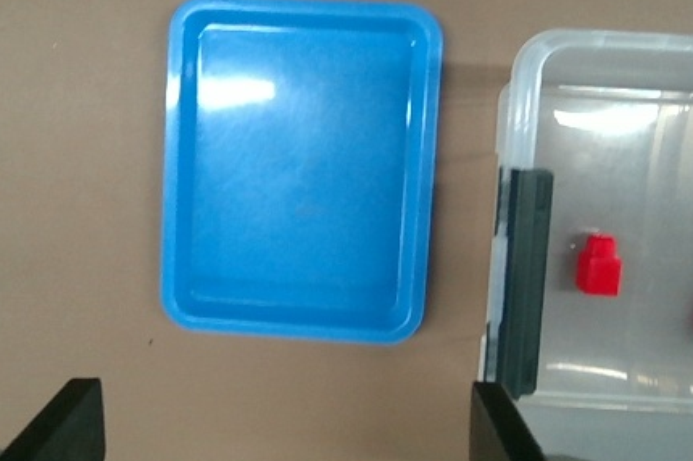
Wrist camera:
width of the red block at column 595, row 265 in scene:
4.3cm
sensor-to-empty blue tray at column 300, row 168 distance:
64.0cm
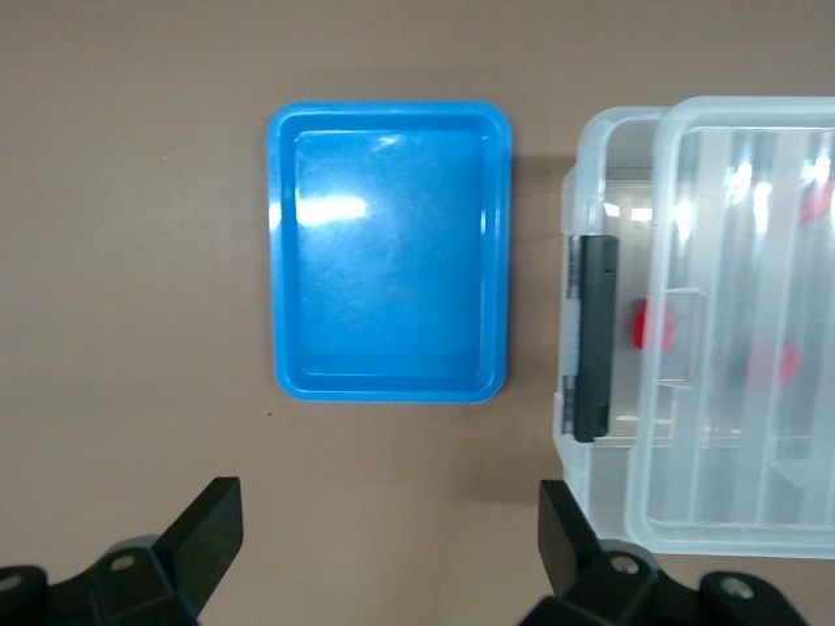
width of the tray at column 389, row 248 in scene:
26.9cm
sensor-to-tray at column 389, row 248 distance:
58.9cm
